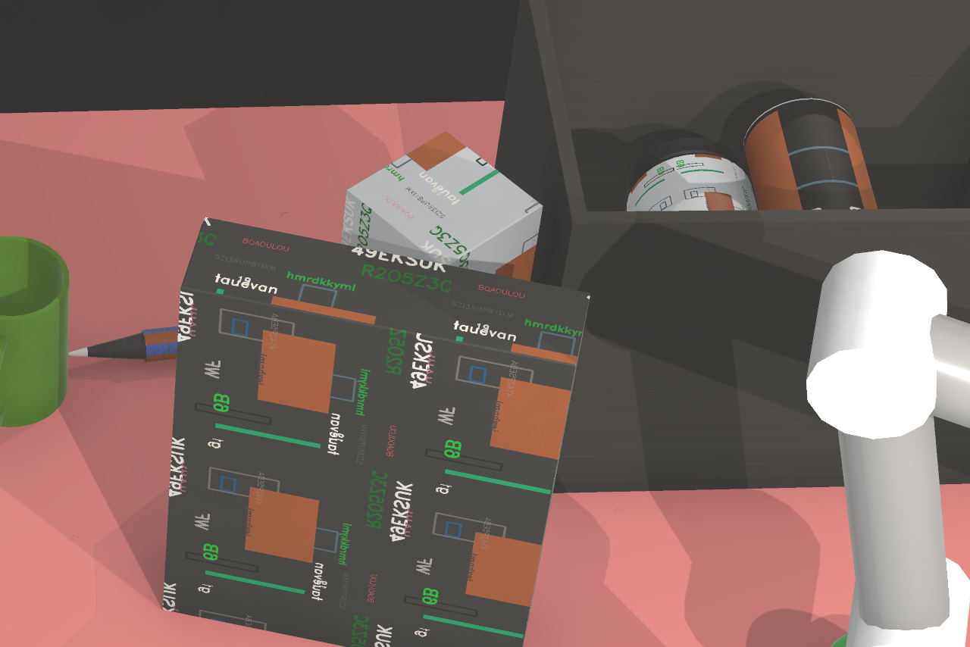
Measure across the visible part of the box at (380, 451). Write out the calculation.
Actual size ≈ 19.7 cm
Endpoints: (174, 412), (553, 484)
Apparent size = √((553 - 174)² + (484 - 412)²) = 386 px
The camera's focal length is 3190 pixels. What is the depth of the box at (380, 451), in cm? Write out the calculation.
Depth = focal length × actual size / apparent size = 3190 × 19.7 / 386 = 162.8 cm
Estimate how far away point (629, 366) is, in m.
1.761
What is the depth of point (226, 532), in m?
1.689
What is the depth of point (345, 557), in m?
1.687
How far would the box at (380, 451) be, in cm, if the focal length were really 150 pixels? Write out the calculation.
Depth = focal length × actual size / apparent size = 150 × 19.7 / 386 = 7.7 cm
